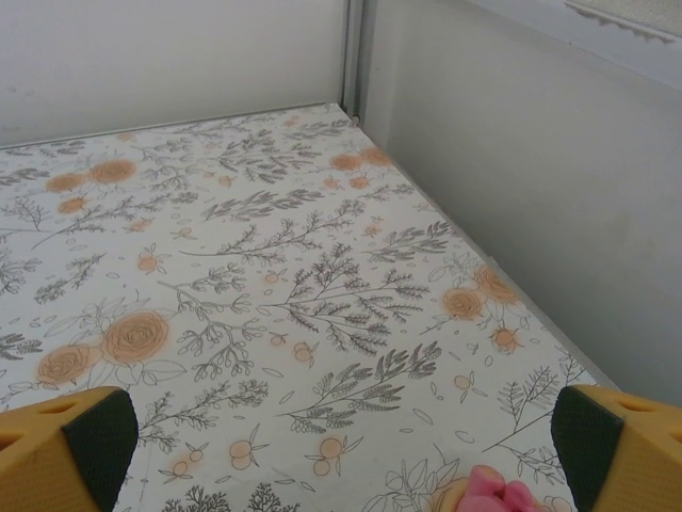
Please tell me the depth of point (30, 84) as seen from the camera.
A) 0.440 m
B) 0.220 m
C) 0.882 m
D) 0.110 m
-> A
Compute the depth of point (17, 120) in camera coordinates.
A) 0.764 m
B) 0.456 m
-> B
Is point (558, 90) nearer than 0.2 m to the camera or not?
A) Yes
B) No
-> B
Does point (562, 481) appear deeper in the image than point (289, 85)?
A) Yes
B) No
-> B
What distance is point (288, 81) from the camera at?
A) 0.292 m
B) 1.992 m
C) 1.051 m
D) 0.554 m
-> D
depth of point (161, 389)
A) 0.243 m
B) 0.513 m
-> A
